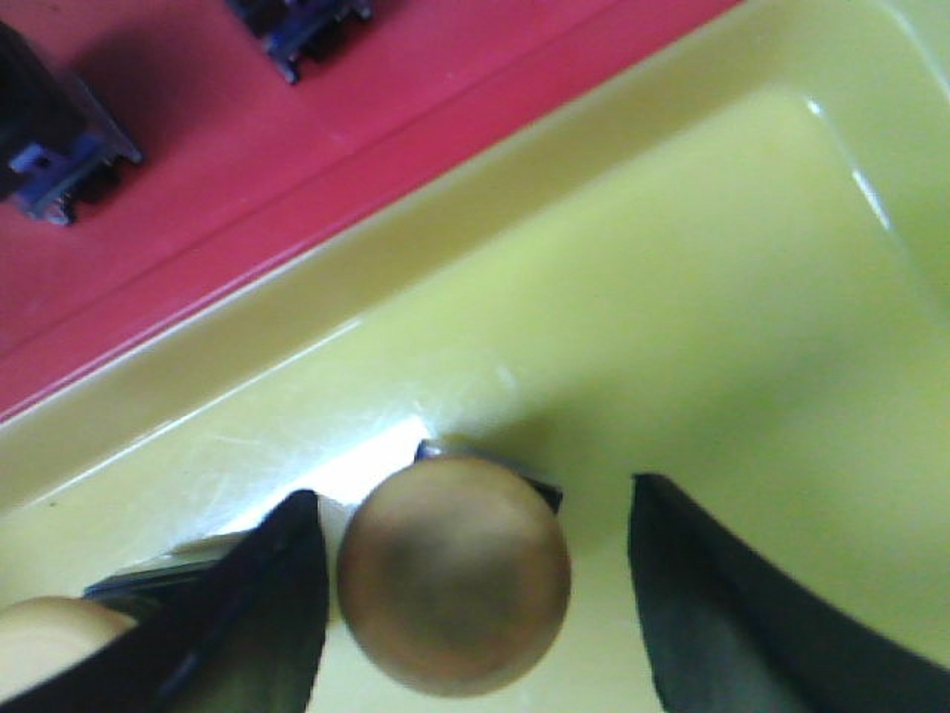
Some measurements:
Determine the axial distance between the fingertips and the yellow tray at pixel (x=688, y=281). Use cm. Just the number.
9.1
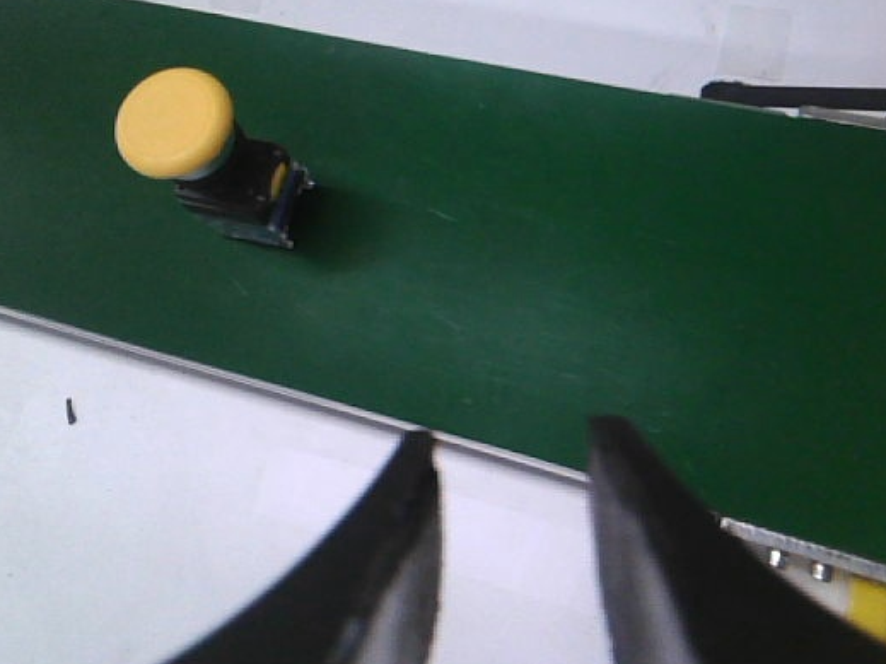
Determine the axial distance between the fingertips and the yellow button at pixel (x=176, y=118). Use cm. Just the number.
16.5
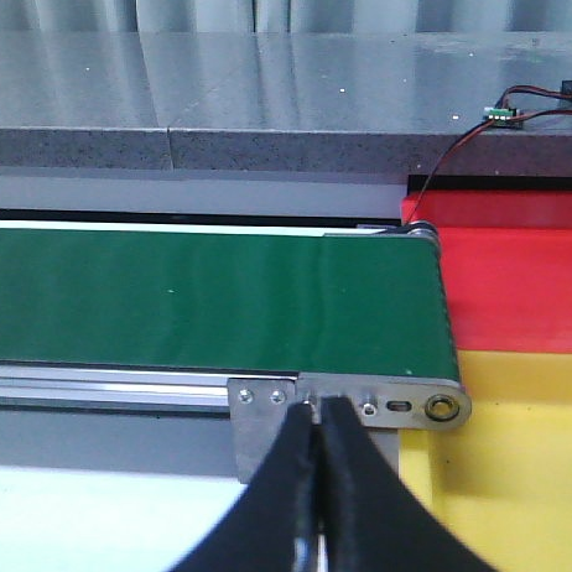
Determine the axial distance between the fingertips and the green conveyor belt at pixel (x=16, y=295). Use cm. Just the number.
23.4
